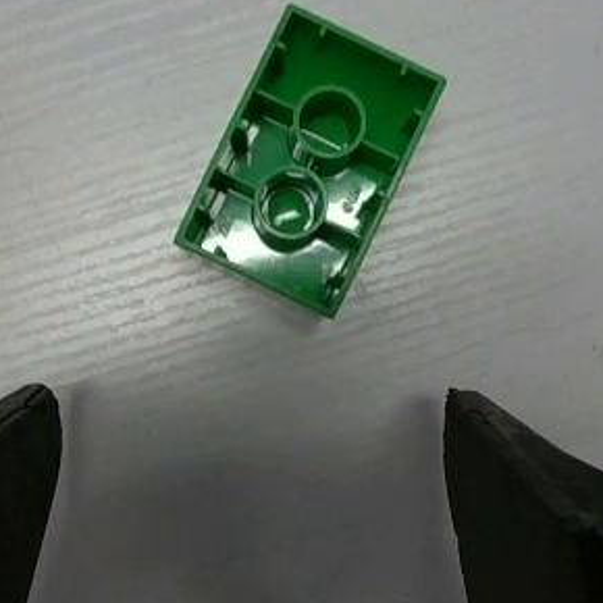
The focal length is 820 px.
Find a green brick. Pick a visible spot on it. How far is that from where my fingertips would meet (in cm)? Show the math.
Where the fingertips would meet: at (248, 407), depth ≈ 14.9 cm
Green brick: at (327, 125), depth ≈ 15.6 cm
Forward = object depth - fingertip depth = 15.6 - 14.9 = 0.7 cm
Right of the fingertips ≈ 1.5 cm
Down from the fingertips ≈ -5.3 cm
Straight-line distance = sqrt(forward^2 + right^2 + down^2) = sqrt(0.7^2 + 1.5^2 + (-5.3)^2) = 5.6 cm
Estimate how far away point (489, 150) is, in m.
0.167
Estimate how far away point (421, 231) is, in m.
0.166
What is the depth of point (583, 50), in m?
0.167
